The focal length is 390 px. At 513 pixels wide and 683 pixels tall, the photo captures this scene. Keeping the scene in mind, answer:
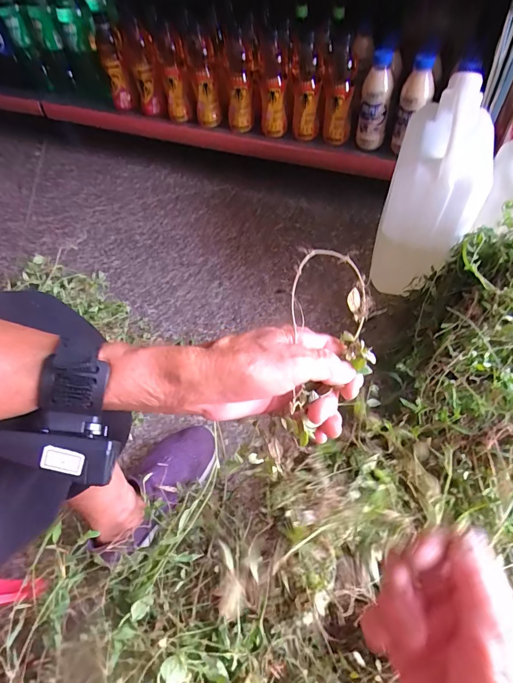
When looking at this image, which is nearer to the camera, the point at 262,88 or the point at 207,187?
the point at 262,88

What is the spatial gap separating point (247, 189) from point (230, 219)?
6.03 inches

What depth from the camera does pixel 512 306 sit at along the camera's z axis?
55.5 cm

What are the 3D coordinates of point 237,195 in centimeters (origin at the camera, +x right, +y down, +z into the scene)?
(-5.2, -40.7, 109.6)

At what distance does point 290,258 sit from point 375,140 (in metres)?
0.34

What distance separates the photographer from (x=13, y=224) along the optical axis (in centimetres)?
109.5

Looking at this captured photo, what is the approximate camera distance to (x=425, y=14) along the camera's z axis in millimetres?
914

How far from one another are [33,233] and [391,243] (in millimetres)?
924

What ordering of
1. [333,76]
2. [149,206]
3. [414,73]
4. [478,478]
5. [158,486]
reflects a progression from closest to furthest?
[478,478], [158,486], [414,73], [333,76], [149,206]

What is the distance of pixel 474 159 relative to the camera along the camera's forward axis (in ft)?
2.12

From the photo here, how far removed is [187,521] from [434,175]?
664 millimetres

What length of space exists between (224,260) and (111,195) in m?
0.43

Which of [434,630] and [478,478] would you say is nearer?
[434,630]

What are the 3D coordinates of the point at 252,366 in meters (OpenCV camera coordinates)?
(-0.002, 0.015, 0.239)

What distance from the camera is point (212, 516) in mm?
615

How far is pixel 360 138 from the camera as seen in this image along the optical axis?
0.94 m

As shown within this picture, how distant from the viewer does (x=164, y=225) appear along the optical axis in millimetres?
1032

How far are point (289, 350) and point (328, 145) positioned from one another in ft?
2.96

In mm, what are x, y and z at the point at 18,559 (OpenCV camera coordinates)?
(-367, 336, 605)

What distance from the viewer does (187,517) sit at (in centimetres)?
56.3

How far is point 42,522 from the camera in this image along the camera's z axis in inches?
12.36

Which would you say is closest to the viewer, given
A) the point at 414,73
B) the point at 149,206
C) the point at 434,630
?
the point at 434,630

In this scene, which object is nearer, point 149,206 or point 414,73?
point 414,73
